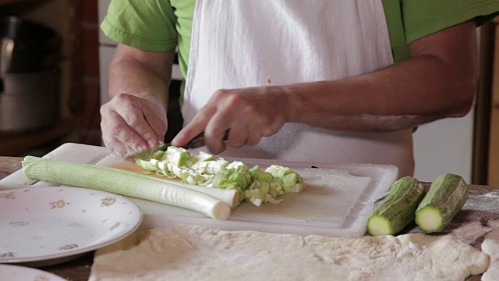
Checking: how far is the zucchini at (x=397, y=208) from my camera right now? Round it. Reply in plain English.
The zucchini at (x=397, y=208) has a depth from the camera of 1.6m.

Checking: how far is the chopped vegetable pile at (x=224, y=174) from my camera right now? Round it. Reply in plain English.
The chopped vegetable pile at (x=224, y=174) has a depth from the camera of 1.7m.

Checking: how far is the leek at (x=123, y=184) from my camera right now? Round it. Reply in plain English.
The leek at (x=123, y=184) has a depth from the camera of 1.7m.

Is the zucchini at (x=397, y=208) more than 0.09m wide, edge to edge? Return a boolean.
false

